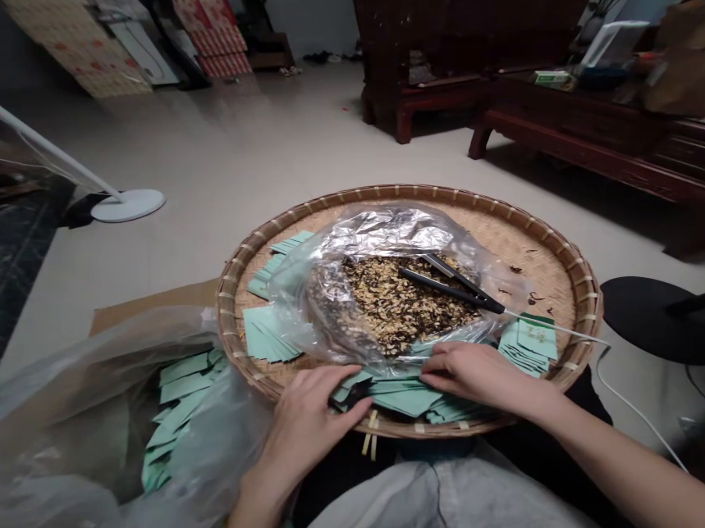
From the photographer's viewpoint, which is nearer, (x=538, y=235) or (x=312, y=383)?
(x=312, y=383)

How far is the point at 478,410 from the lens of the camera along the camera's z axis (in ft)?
0.977

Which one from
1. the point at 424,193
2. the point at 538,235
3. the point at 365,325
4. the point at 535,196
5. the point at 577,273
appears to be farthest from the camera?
the point at 535,196

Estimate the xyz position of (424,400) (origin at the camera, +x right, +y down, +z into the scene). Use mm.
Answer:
(85, 212, 297)

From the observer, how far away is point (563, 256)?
0.468 metres

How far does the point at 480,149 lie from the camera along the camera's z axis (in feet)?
4.998

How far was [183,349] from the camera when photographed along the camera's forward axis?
2.388ft

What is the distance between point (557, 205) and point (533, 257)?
1248 mm

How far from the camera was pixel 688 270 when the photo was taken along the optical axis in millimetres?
946

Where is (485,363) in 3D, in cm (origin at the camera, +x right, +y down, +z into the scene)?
(14.1, 14.0, 25.9)

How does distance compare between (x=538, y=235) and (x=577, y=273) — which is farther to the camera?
(x=538, y=235)

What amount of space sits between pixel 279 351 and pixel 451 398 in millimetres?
276

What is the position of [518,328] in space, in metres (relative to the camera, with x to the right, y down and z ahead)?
(0.267, 0.138, 0.384)

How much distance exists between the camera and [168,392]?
717mm

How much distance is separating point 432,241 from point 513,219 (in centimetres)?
34.6

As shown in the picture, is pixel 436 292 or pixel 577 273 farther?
pixel 577 273

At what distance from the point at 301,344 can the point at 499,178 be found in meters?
1.862

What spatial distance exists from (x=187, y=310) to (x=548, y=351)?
0.592 meters

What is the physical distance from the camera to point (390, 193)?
69.7cm

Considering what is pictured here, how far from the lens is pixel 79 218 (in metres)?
1.677

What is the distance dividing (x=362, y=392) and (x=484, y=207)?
0.590m

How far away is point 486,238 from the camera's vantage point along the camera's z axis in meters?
0.584

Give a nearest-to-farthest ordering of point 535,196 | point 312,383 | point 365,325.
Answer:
point 312,383 < point 365,325 < point 535,196
